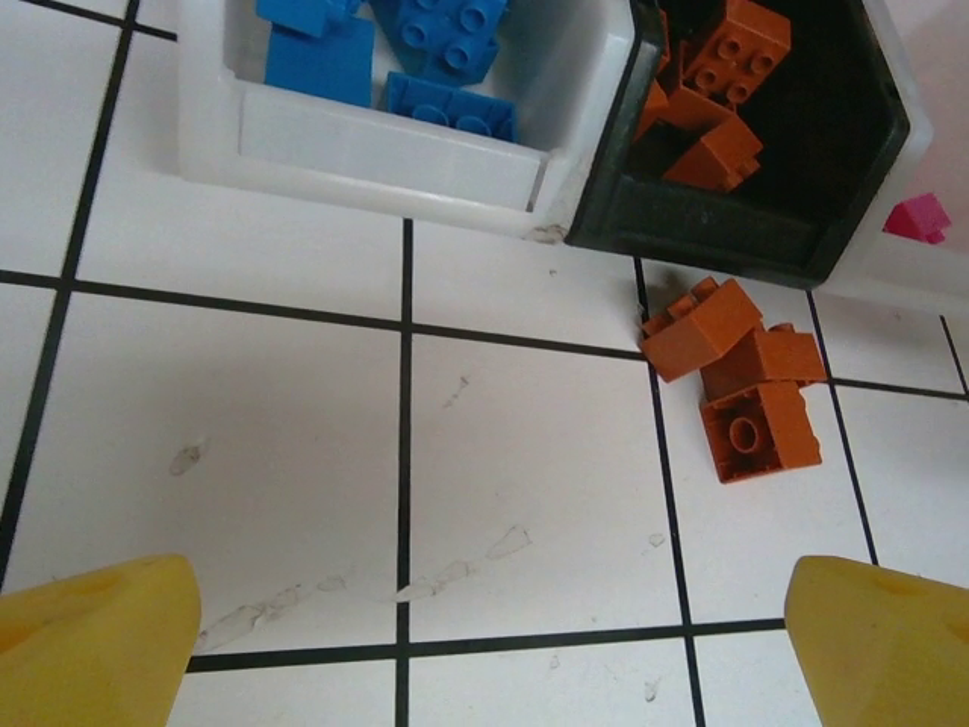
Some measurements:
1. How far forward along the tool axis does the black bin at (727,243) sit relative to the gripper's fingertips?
Approx. 154 mm.
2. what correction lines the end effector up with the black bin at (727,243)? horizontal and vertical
90 mm to the right, 14 mm up.
